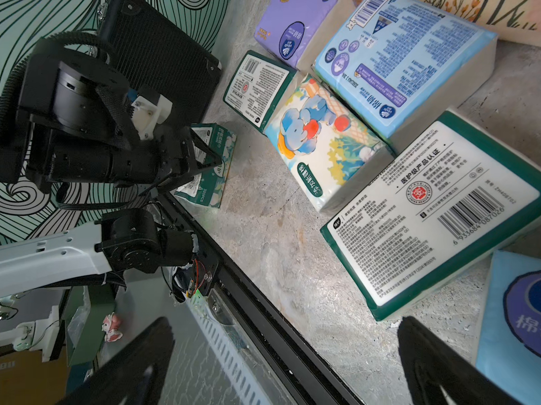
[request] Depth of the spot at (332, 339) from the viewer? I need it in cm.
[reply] Approximately 25.2cm.
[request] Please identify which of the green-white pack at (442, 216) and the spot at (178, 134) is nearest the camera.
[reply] The green-white pack at (442, 216).
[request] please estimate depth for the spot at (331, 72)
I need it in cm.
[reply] Approximately 25.2cm.
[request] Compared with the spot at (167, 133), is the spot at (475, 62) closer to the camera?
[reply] Yes.
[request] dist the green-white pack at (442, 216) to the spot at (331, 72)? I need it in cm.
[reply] Approximately 18.2cm.
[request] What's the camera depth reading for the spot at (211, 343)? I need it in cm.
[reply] Approximately 37.8cm.
